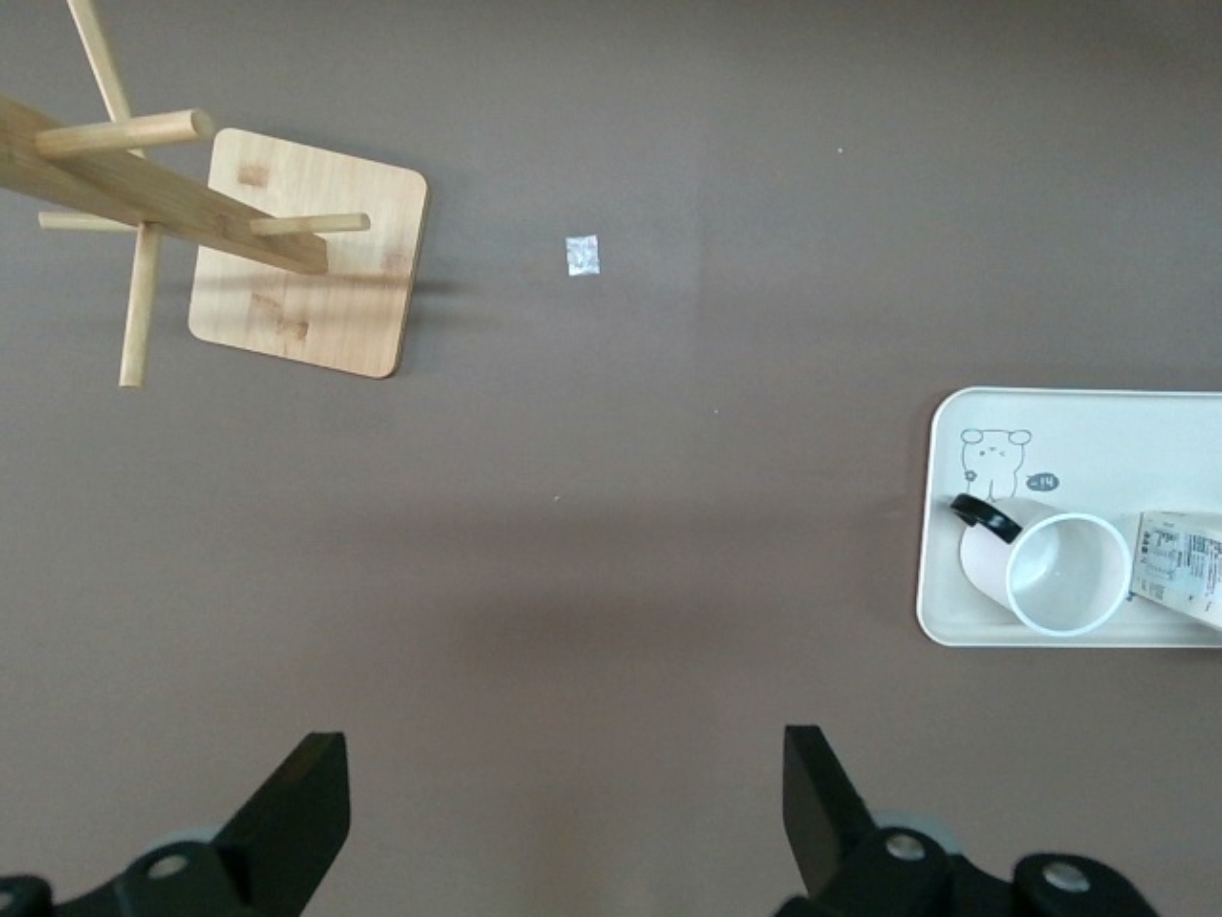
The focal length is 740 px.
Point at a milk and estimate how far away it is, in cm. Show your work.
Location: (1182, 568)
Edge pixels: (1176, 512), (1176, 610)
Span in the image = 610 - 512 = 98 px
Physical span ≈ 7.7 cm
Depth = focal length * physical span / span in the image = 740 * 7.7 / 98 = 58.1 cm
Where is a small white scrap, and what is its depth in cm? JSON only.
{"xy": [583, 256], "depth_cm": 57.8}
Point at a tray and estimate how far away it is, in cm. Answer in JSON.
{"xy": [1146, 423], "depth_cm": 60.8}
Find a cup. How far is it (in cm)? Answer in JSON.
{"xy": [1066, 574], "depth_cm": 59.2}
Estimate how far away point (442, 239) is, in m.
0.573
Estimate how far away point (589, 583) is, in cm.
61.4
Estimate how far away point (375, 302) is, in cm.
57.0
